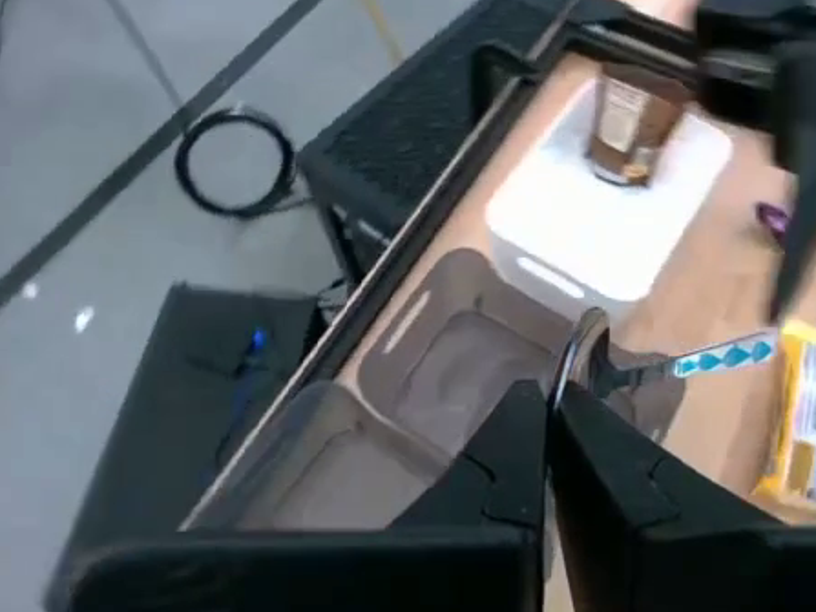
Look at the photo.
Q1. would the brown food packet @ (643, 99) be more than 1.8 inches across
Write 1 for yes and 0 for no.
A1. 1

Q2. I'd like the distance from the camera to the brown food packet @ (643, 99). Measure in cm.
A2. 48.1

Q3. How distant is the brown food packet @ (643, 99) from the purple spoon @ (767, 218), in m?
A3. 0.165

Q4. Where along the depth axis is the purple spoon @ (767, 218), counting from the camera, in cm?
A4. 53.4

